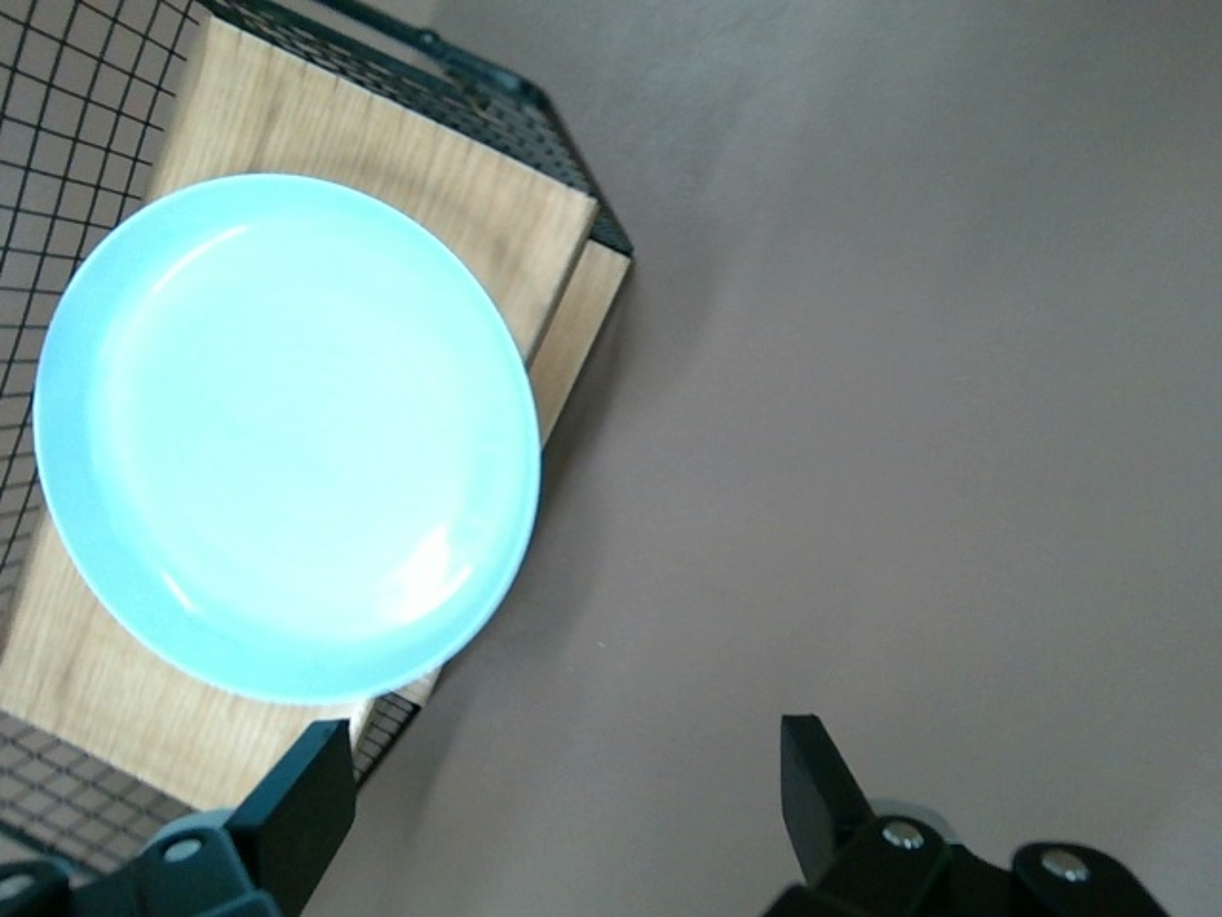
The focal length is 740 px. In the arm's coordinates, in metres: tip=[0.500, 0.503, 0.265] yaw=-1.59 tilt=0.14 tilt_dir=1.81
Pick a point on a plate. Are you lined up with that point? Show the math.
Plate: pixel (287, 428)
Going straight down, the gripper lands at: (654, 495)
Error right in the picture ~ -0.122 m
Error up in the picture ~ 0.057 m
Picture right, in the arm's axes = (cos(yaw), sin(yaw)) = (cos(-1.59), sin(-1.59)) = (-0.019, -1.000)
Picture up, in the arm's axes = (-sin(yaw), cos(yaw)) = (1.000, -0.019)
Move = error right * picture right + error up * picture up = -0.122 * (-0.019, -1.000) + 0.057 * (1.000, -0.019) = (0.059, 0.121) m
New position = tip + move = (0.500, 0.503) + (0.059, 0.121) = (0.559, 0.624) m
Distance to move = sqrt(0.059**2 + 0.121**2) = 0.135 m
Lined up (within 0.02 m)? 0.135 >= 0.02, so no
